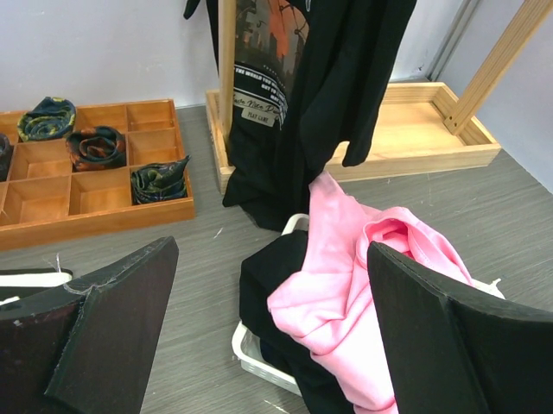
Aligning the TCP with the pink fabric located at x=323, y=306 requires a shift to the right.
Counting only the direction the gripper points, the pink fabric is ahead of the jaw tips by 3.7 centimetres.
